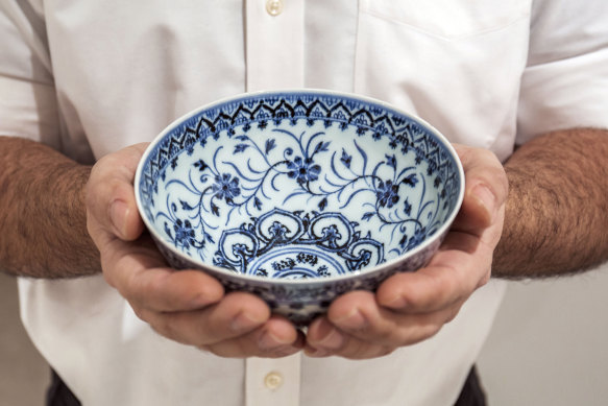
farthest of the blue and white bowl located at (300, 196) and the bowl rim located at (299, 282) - The blue and white bowl
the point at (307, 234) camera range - 50.1 cm
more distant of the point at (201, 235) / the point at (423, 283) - The point at (201, 235)
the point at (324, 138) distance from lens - 49.4 cm
